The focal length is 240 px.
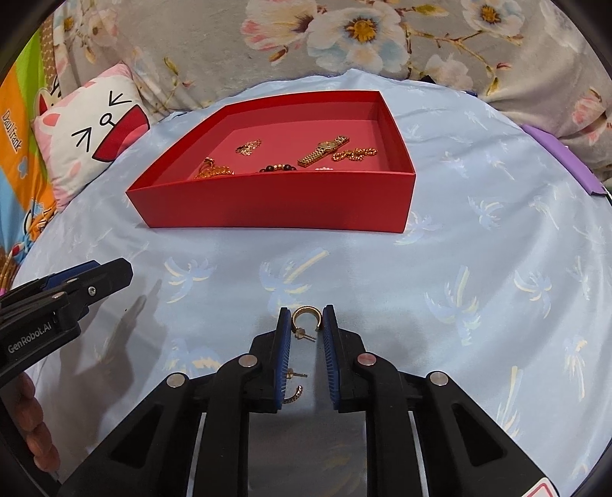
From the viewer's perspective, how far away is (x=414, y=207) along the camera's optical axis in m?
0.176

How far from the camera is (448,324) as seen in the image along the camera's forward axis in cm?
11.2

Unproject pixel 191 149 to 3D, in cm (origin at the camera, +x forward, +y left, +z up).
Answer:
(25.4, 14.8, 13.7)

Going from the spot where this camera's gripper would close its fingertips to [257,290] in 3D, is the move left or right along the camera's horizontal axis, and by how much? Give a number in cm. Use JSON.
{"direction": "left", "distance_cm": 3.2}

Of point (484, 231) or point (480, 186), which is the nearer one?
point (484, 231)

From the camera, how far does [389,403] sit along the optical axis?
0.057m

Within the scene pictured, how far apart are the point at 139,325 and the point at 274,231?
0.126m

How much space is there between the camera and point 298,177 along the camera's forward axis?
137 millimetres

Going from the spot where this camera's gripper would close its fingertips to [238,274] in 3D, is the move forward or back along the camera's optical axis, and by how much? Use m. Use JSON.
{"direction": "forward", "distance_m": 0.025}

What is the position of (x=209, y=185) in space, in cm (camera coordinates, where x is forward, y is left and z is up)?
(15.1, 6.8, 5.0)

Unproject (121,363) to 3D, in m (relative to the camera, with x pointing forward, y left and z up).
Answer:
(0.116, 0.131, -0.075)

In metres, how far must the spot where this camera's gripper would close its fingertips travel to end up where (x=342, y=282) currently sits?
0.031

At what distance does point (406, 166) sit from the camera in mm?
139

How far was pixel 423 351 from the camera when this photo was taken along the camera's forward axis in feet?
0.346

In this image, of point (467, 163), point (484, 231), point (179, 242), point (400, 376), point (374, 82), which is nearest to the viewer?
point (400, 376)

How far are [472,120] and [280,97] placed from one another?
0.332 metres

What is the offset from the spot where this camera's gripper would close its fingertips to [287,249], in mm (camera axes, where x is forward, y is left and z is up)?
(33, 15, 42)

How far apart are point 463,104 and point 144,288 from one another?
0.545 metres

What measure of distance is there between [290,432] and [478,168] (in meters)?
0.301

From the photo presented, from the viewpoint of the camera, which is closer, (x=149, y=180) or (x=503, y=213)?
(x=503, y=213)

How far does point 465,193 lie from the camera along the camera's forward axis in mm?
183

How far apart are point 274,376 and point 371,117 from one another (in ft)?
1.141

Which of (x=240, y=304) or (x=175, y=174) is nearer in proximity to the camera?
(x=240, y=304)

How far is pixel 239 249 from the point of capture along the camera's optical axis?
168 millimetres

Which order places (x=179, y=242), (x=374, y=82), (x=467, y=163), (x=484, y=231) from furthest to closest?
1. (x=374, y=82)
2. (x=467, y=163)
3. (x=179, y=242)
4. (x=484, y=231)

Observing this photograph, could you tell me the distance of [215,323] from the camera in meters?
0.132

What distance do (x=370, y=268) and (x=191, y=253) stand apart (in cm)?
13.5
